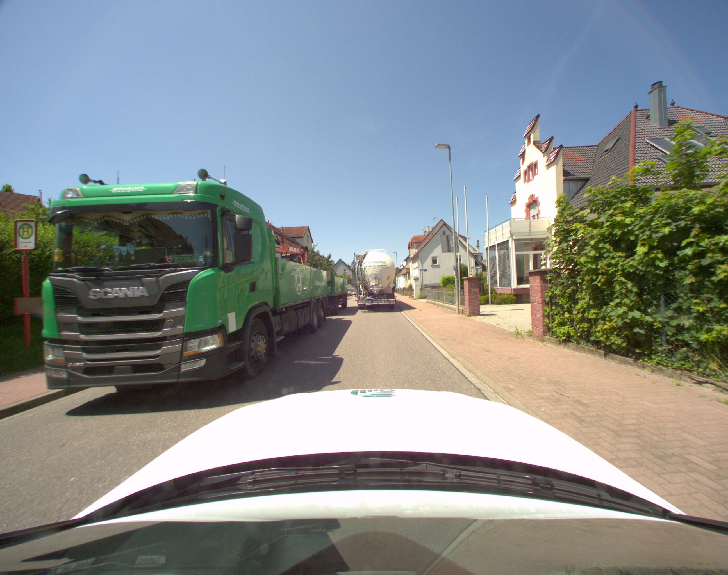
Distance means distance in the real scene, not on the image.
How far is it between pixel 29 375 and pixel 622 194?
11.7 metres

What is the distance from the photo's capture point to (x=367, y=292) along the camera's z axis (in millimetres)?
16939

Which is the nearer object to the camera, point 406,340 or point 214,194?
point 214,194

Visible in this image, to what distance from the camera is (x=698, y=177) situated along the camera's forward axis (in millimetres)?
4531

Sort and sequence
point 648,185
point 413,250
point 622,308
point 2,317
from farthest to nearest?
point 413,250 > point 2,317 > point 648,185 > point 622,308

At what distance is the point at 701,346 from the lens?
3665 mm

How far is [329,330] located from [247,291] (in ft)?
17.9

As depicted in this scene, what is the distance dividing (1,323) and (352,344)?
7557mm

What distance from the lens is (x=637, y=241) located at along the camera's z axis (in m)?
4.23

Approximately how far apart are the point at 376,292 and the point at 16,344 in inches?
520

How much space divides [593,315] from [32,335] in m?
11.2

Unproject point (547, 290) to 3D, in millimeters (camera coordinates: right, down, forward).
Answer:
(4266, 117, 6527)

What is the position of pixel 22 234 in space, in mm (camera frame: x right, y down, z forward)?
(-7300, -1067, 5735)

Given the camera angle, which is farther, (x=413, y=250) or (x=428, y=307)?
(x=413, y=250)

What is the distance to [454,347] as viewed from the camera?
21.5 feet

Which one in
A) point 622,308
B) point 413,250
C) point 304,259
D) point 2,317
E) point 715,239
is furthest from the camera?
point 413,250

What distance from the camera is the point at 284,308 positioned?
6928mm

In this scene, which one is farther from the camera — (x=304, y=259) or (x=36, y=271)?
(x=304, y=259)

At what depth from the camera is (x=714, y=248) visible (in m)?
3.52

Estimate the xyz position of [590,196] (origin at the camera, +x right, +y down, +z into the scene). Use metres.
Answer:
(4.27, -1.71, 5.25)

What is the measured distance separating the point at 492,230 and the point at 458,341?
16.3 metres

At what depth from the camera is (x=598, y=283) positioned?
500 cm

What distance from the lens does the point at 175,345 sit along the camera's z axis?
13.4ft
